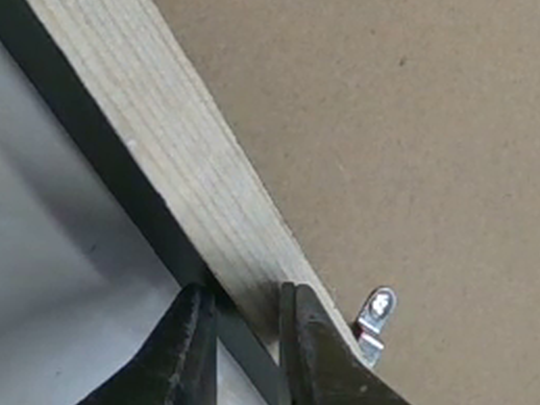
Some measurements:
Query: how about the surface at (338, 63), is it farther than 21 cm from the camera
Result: no
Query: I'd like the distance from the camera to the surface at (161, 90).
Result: 12.6 cm
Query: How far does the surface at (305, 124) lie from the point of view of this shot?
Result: 16.1 cm
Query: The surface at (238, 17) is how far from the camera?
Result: 14.7 cm
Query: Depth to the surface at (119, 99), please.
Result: 12.3 cm
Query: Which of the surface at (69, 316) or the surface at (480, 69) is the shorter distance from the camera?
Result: the surface at (69, 316)
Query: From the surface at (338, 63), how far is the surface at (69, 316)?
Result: 6.4 cm
